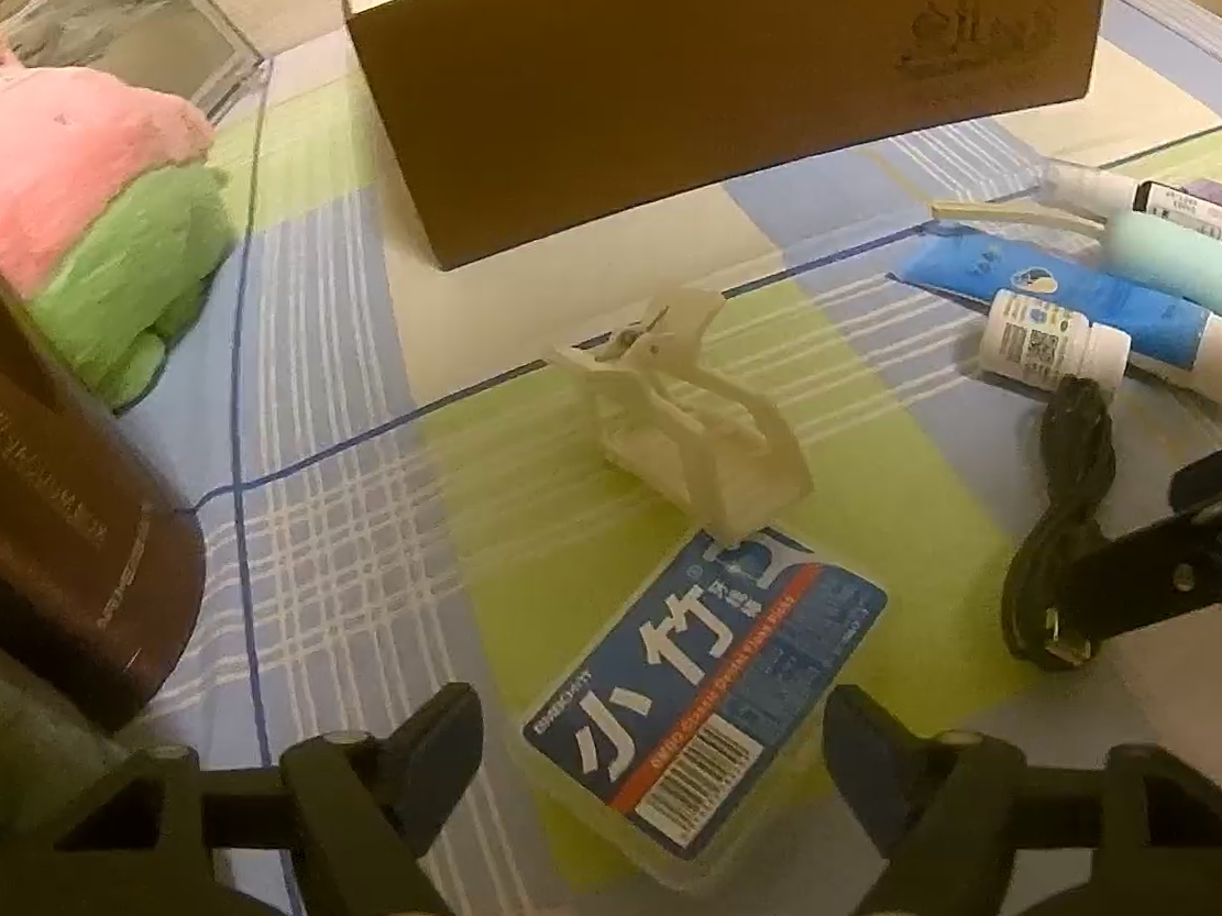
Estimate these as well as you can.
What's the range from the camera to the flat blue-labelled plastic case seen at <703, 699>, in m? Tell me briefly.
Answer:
Maybe 0.170 m.
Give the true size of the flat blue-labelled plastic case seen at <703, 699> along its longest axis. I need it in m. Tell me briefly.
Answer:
0.081 m.
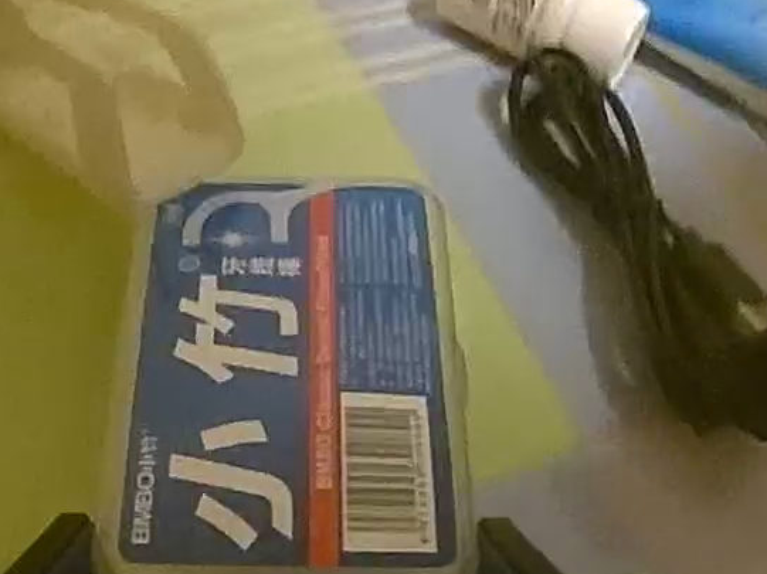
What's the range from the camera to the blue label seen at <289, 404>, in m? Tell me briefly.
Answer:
Maybe 0.149 m.
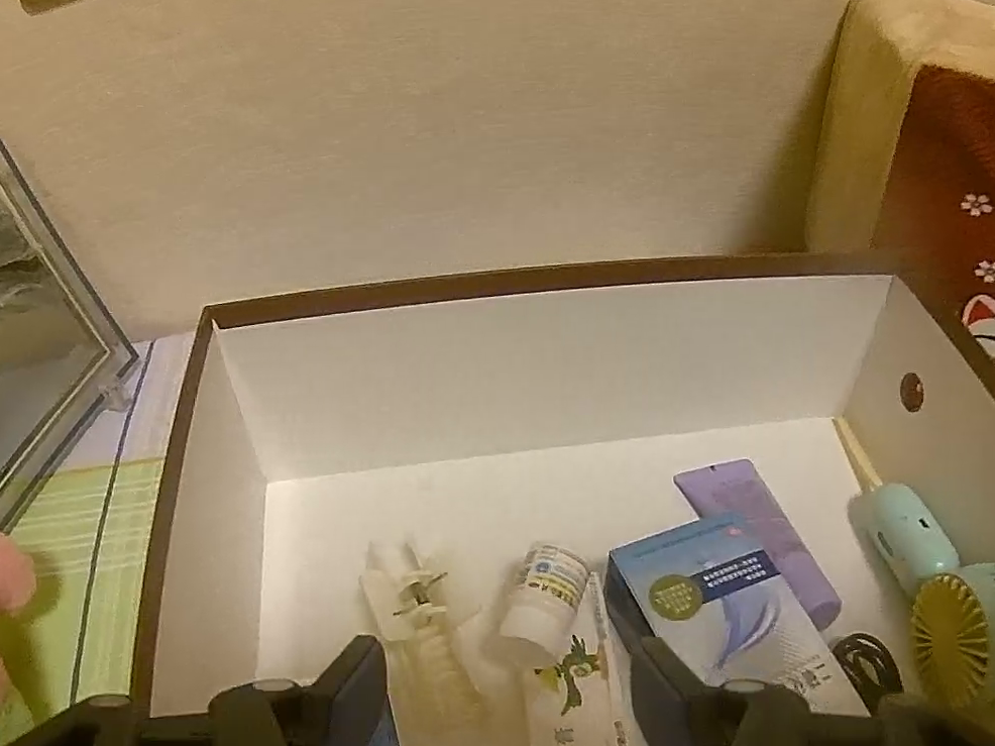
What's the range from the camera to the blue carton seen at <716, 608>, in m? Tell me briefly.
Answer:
Maybe 0.294 m.
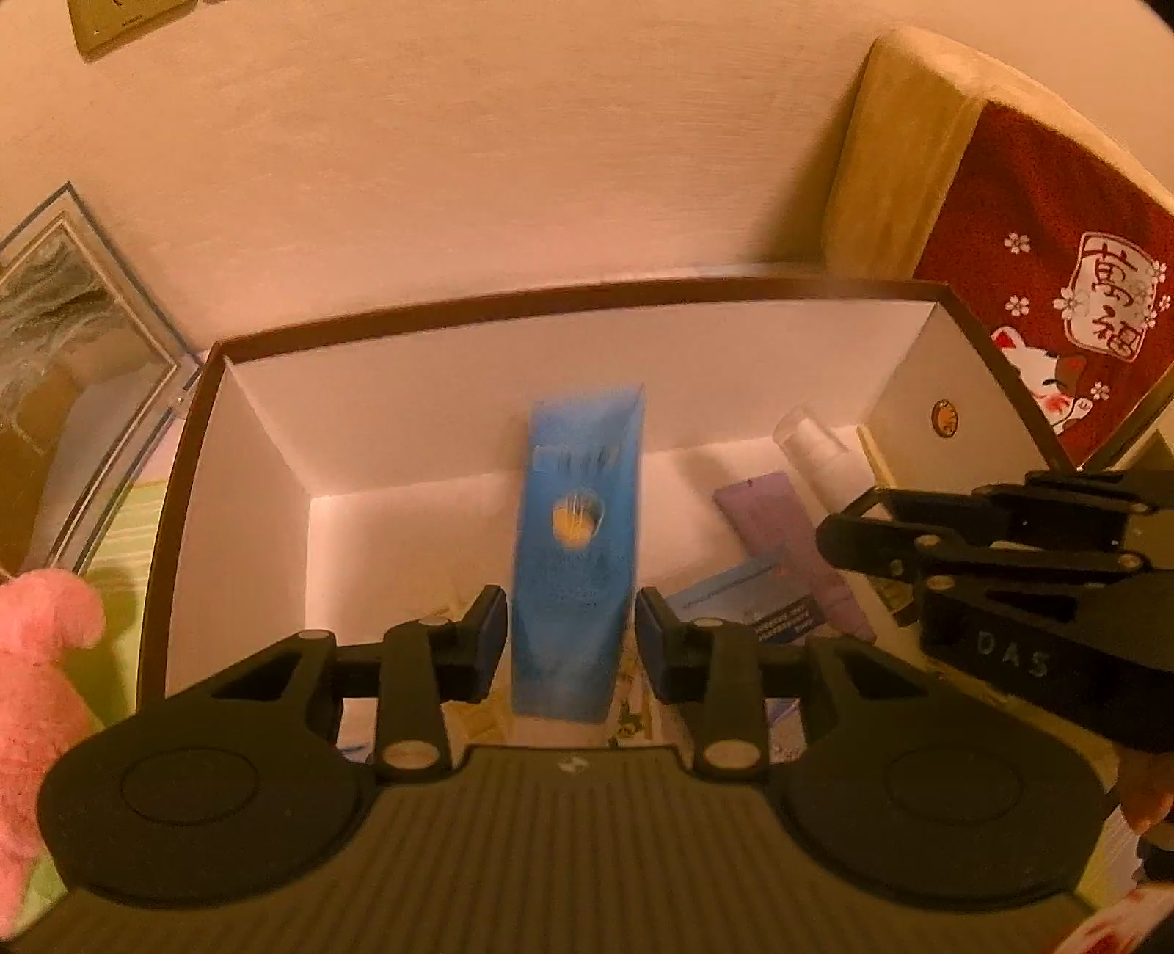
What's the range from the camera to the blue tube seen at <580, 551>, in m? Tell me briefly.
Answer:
Maybe 0.161 m.
